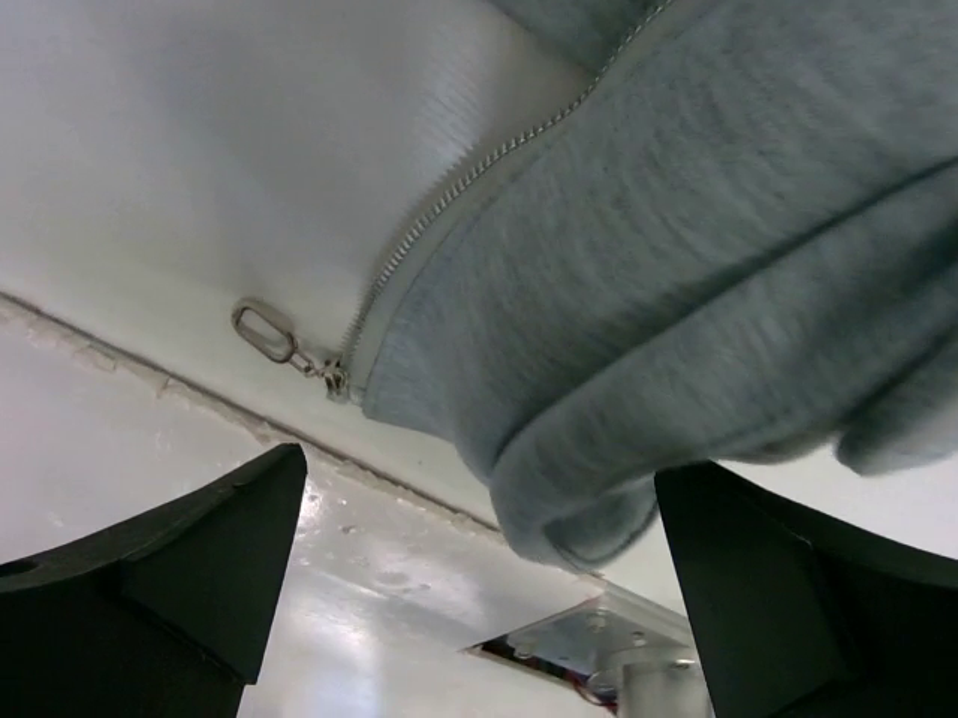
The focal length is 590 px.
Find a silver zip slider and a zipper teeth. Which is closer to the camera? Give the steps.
Silver zip slider: pixel (261, 325), depth ~ 19.1 cm
Zipper teeth: pixel (511, 145), depth ~ 13.8 cm
Depths: 13.8 < 19.1
Closer to the camera: zipper teeth
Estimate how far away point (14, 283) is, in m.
0.189
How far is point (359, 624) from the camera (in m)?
0.357
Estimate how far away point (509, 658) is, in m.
0.374
